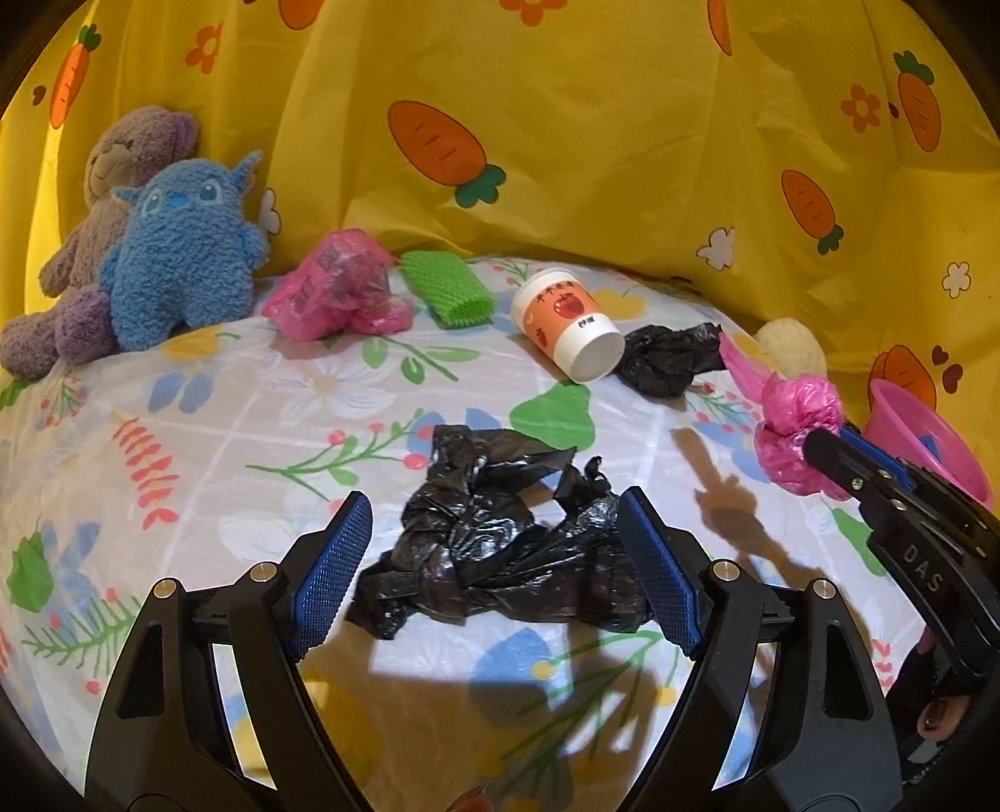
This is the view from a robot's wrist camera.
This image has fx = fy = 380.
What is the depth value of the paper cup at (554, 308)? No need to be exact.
289 mm
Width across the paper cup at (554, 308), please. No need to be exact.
57 mm
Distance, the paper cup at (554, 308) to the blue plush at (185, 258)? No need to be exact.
343 mm
